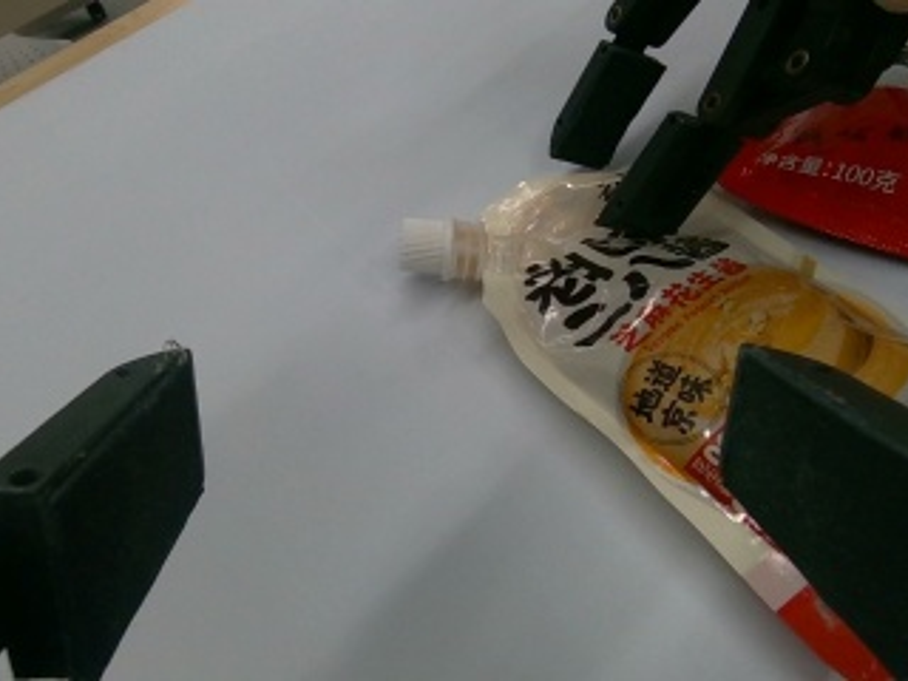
Operator: What's the 3D distance the packet at (628, 316) to the white cap at (441, 242)? No need to be exact. Answer in a sentence.
Robot: distance from the packet at (628, 316) to the white cap at (441, 242) is roughly 0.06 m
Operator: What distance is the white cap at (441, 242) from the camera at? No need to be exact. Answer in a sentence.
Robot: From where the picture was taken, the white cap at (441, 242) is about 0.19 m away.
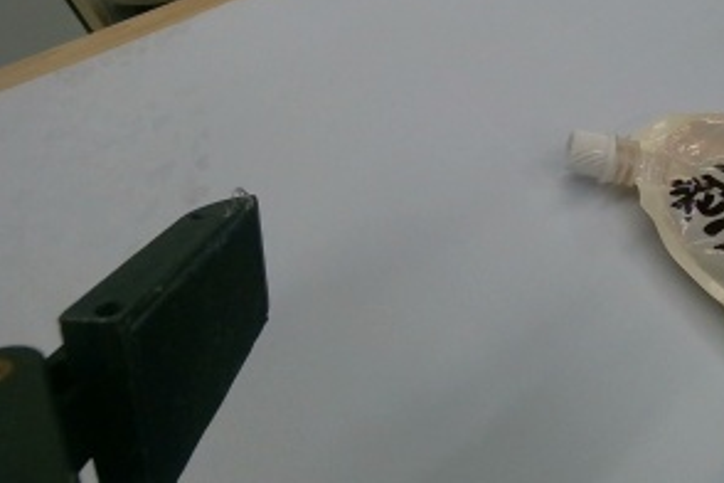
Operator: What's the 3D distance the packet at (700, 161) to the white cap at (602, 154)? No need to be exact. Answer in a sentence.
Robot: distance from the packet at (700, 161) to the white cap at (602, 154) is roughly 0.04 m
Operator: What distance is the packet at (700, 161) from the camera at? No need to be exact. Answer in a sentence.
Robot: From where the picture was taken, the packet at (700, 161) is about 0.22 m away.
